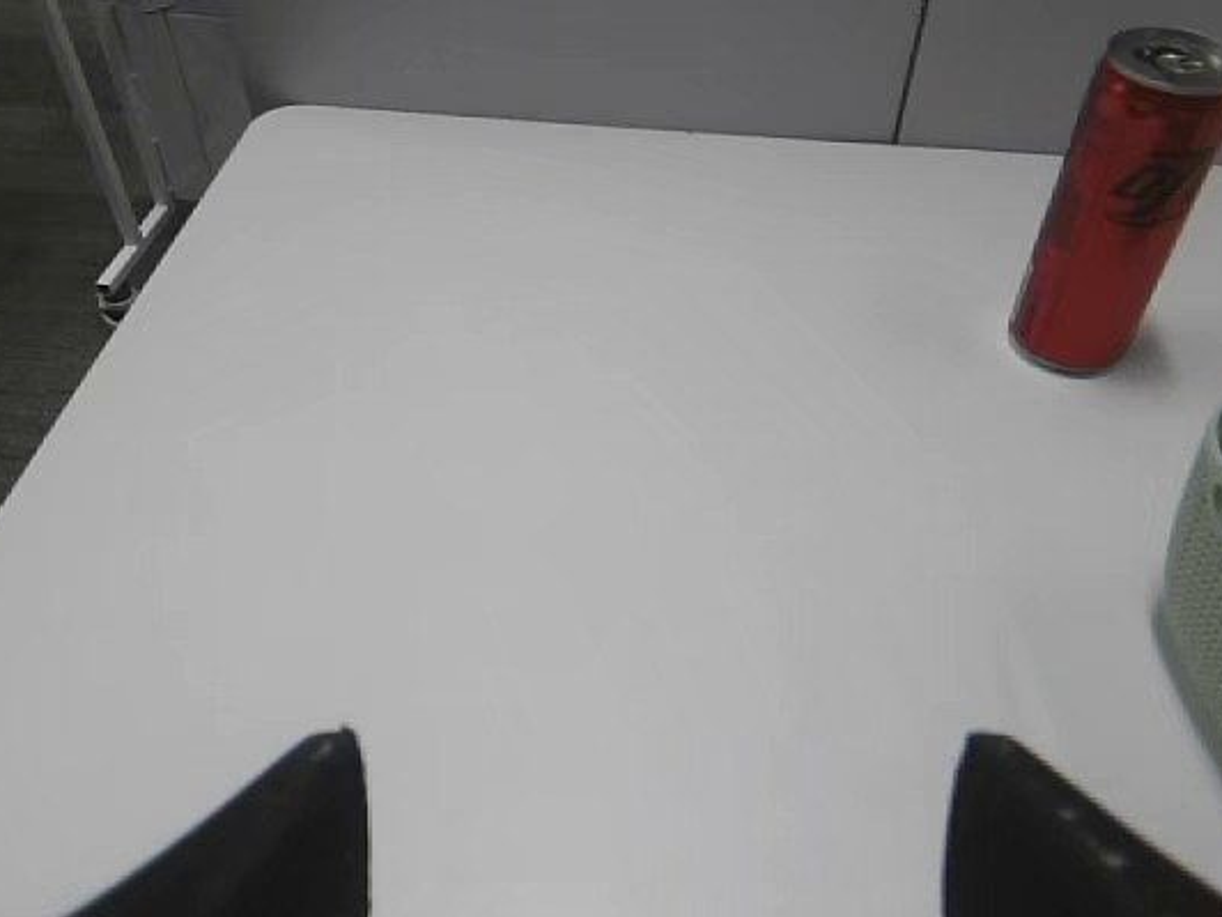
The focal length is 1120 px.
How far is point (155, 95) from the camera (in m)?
1.51
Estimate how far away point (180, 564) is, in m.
0.45
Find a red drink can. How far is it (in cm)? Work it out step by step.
Position in the image: (1163, 97)
Opposite edges: (1062, 173), (1181, 227)
Size in pixels = √((1181 − 1062)² + (227 − 173)²) = 131 px
True size ≈ 5.4 cm
Depth = focal length × true size ÷ size in pixels = 1120 × 5.4 ÷ 131 = 46.2 cm
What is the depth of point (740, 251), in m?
0.60
